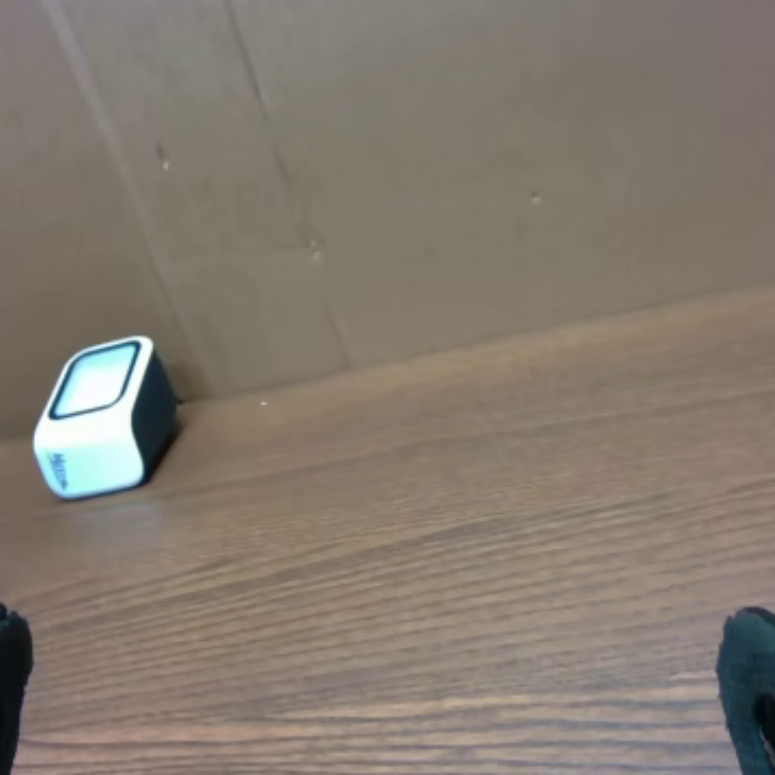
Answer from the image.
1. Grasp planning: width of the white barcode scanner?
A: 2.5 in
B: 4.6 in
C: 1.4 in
B
